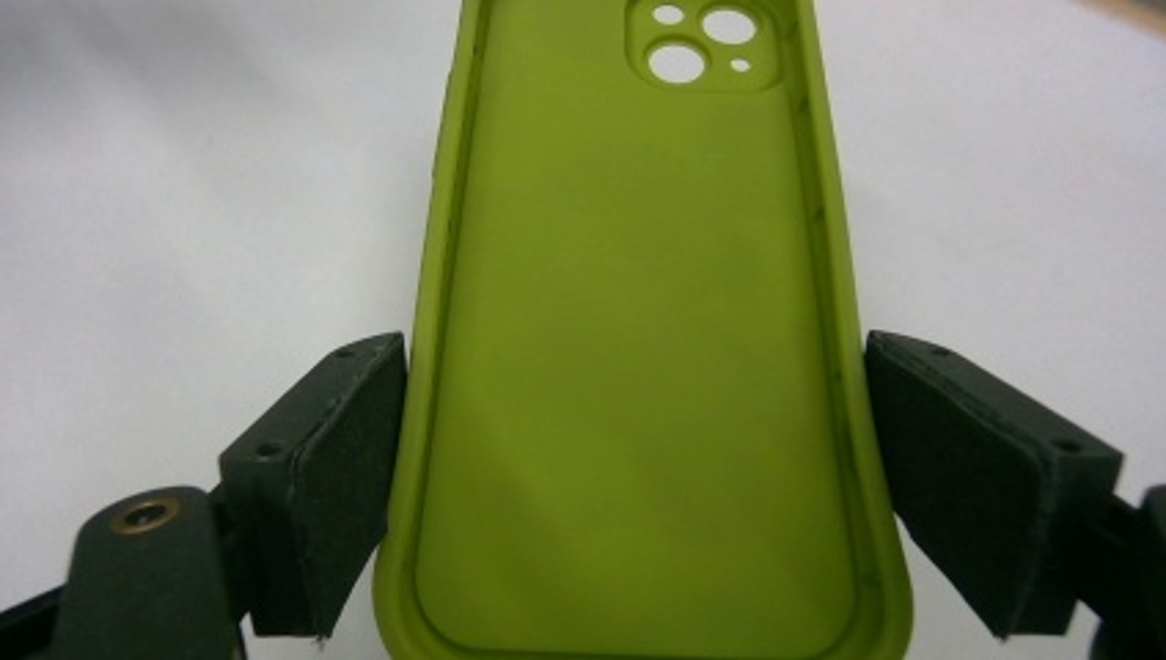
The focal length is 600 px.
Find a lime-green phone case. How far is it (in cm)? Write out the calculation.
Position in the image: (642, 510)
Edges: (416, 330), (856, 330)
Size in the image = 856 − 416 = 440 px
True size ≈ 6.4 cm
Depth = focal length × true size ÷ size in the image = 600 × 6.4 ÷ 440 = 8.7 cm
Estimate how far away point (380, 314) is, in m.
0.151
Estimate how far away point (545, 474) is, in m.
0.083
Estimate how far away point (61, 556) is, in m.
0.114
